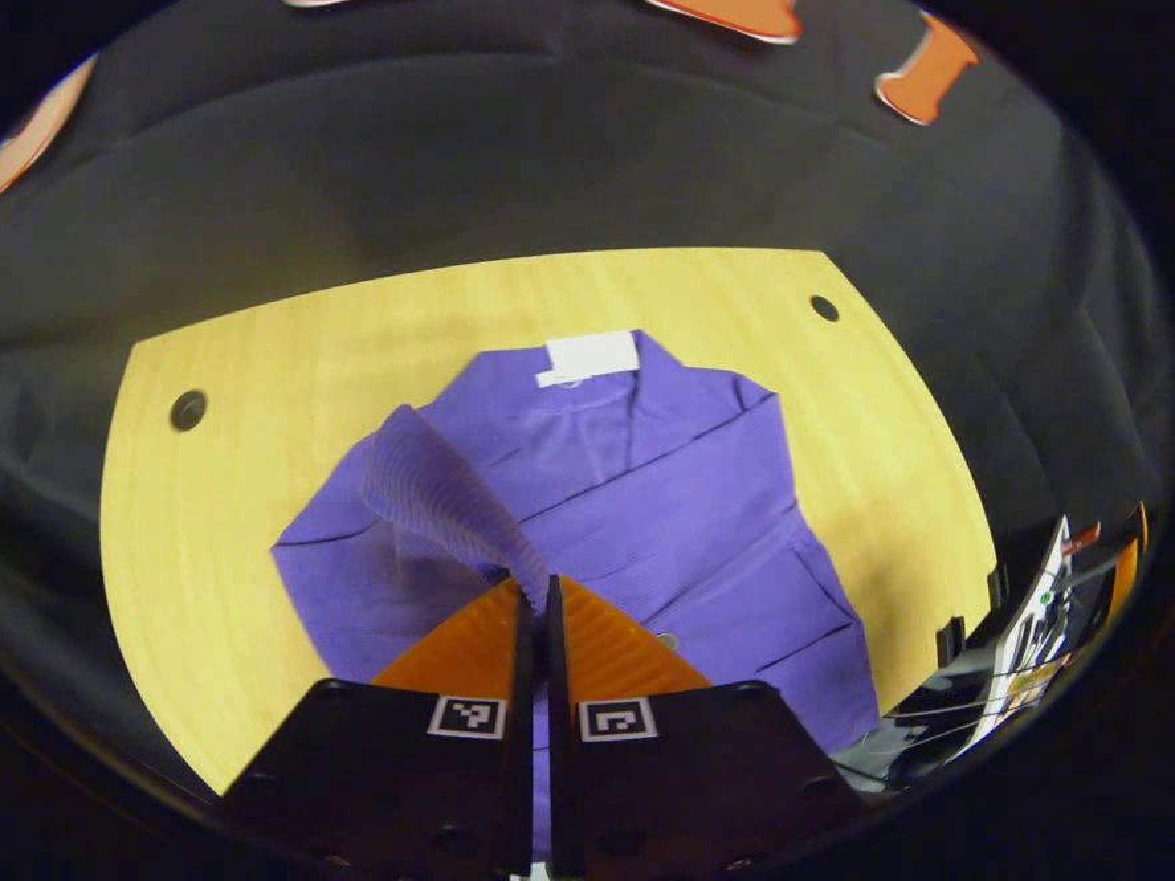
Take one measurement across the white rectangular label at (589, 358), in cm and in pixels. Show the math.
True span ≈ 9.6 cm
Edges: (551, 363), (637, 352)
Apparent span = √((637 − 551)² + (363 − 352)²) = 87 px
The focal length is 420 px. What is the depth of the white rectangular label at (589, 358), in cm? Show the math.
Distance = focal length × true span / apparent span = 420 × 9.6 / 87 = 46.3 cm
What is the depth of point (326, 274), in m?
0.452
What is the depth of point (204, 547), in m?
0.310
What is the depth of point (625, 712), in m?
0.062
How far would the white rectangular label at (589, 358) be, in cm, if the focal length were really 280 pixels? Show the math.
Distance = focal length × true span / apparent span = 280 × 9.6 / 87 = 30.9 cm
